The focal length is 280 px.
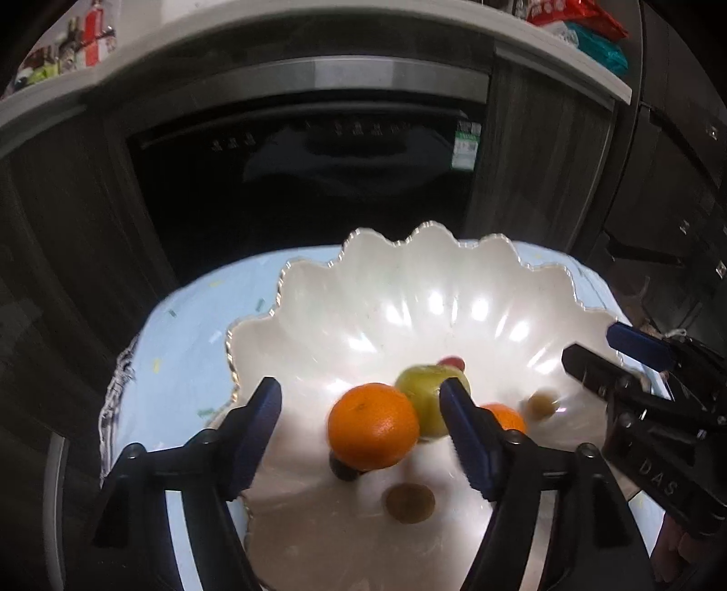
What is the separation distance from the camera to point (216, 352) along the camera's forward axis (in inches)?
8.17

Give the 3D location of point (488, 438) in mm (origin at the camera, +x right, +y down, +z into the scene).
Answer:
(40, 40, 74)

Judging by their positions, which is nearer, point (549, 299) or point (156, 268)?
point (549, 299)

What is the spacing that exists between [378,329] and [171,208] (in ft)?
1.409

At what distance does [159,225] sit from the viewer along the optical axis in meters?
0.400

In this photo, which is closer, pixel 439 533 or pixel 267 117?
pixel 439 533

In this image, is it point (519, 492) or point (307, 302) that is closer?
point (519, 492)

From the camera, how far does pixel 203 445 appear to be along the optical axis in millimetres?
68

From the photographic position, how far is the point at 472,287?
220 mm

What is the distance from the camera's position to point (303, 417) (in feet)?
0.528

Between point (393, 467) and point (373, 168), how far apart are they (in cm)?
39.5

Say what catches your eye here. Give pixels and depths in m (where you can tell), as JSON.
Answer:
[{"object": "green apple", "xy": [422, 390], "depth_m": 0.141}, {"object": "white scalloped bowl", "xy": [409, 282], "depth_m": 0.220}, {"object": "light blue tablecloth", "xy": [181, 336], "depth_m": 0.215}, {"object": "red tomato", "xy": [451, 362]}, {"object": "brown round fruit", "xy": [410, 503], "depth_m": 0.120}]

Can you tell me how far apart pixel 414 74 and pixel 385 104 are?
6.5 cm

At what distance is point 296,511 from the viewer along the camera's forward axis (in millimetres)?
112

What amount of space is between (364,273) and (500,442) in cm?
15.7

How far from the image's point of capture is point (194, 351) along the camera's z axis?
207 millimetres

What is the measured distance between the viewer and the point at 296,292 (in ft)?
0.582

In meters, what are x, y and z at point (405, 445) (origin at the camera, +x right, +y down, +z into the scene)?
(0.021, 0.062, 0.116)
